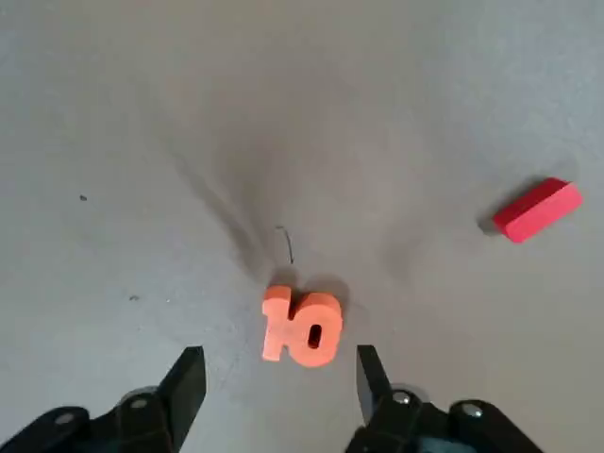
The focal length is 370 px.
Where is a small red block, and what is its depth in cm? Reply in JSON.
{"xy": [554, 198], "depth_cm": 15.3}
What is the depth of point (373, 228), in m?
0.172
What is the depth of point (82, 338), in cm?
20.0
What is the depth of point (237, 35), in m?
0.147
